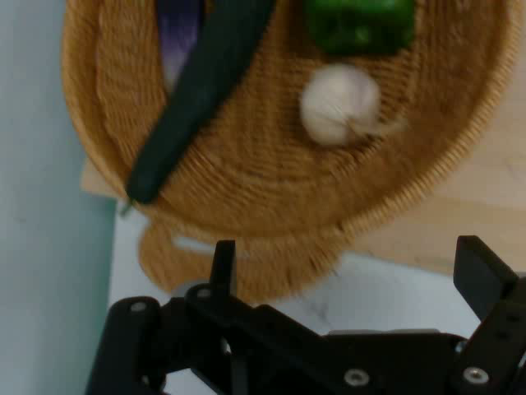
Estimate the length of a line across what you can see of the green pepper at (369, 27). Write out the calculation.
Actual size ≈ 6.1 cm
Endpoints: (306, 27), (414, 27)
Size in the image = 414 - 306 = 108 px
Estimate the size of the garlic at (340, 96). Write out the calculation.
Actual size ≈ 4.7 cm
Endpoints: (338, 64), (343, 144)
Size in the image = sqrt((343 - 338)^2 + (144 - 64)^2) = 80 px
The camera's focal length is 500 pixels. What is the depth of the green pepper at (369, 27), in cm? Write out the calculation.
Distance = focal length * actual size / size in the image = 500 * 6.1 / 108 = 28.2 cm
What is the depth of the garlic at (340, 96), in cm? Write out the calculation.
Distance = focal length * actual size / size in the image = 500 * 4.7 / 80 = 29.4 cm
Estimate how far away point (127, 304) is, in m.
0.13
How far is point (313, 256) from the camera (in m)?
0.33
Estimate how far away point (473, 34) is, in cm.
27.8
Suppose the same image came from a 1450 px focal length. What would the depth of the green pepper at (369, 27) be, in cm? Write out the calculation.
Distance = focal length * actual size / size in the image = 1450 * 6.1 / 108 = 81.9 cm
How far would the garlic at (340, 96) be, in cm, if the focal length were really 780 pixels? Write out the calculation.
Distance = focal length * actual size / size in the image = 780 * 4.7 / 80 = 45.8 cm
